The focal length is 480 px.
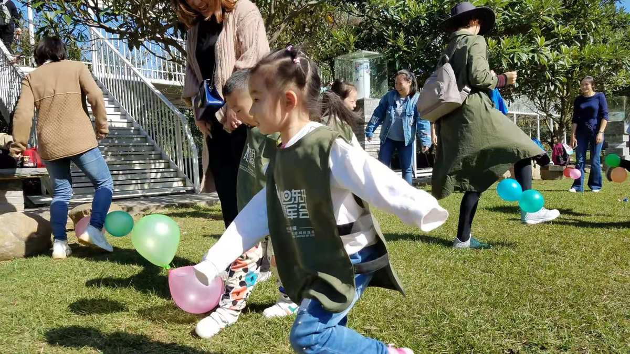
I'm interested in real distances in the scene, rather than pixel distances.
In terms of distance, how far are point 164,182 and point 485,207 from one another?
6.37 meters

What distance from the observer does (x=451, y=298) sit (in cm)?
270

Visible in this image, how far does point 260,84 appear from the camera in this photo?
5.63 ft

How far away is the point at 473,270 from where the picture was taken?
10.6 feet

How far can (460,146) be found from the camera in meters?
3.52

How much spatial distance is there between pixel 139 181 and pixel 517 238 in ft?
24.7

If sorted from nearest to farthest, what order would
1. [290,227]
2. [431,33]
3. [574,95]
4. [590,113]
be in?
[290,227]
[590,113]
[431,33]
[574,95]

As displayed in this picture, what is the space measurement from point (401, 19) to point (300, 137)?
394 inches

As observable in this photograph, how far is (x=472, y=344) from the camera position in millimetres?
2139

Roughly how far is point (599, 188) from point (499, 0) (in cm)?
426

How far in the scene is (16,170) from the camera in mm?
7211

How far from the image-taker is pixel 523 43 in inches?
397

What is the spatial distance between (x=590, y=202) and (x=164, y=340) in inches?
242

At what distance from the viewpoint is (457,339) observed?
7.20ft

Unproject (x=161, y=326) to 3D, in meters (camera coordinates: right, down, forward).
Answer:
(-0.81, 0.79, 2.51)

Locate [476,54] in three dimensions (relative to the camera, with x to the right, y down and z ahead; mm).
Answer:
(1197, -908, 3535)

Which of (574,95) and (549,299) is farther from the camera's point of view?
(574,95)

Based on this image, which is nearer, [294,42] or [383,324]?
[383,324]

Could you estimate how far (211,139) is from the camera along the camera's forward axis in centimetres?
298

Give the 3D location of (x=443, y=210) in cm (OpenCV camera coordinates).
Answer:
(38, 10, 140)

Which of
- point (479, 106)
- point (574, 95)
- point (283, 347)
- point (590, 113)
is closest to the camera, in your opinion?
point (283, 347)

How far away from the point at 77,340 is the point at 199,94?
150cm

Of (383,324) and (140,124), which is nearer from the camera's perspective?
(383,324)
